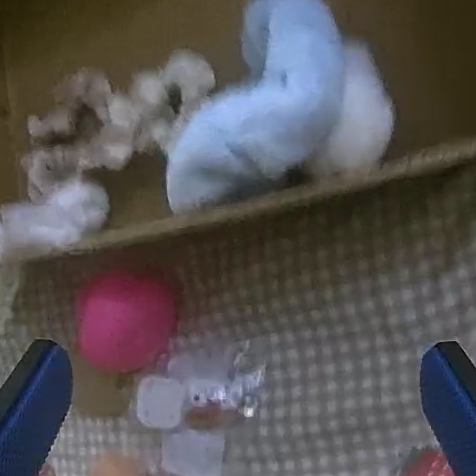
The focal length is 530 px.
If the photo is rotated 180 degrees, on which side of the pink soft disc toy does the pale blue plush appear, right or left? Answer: Left.
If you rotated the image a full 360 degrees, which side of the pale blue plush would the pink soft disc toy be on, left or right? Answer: Left.
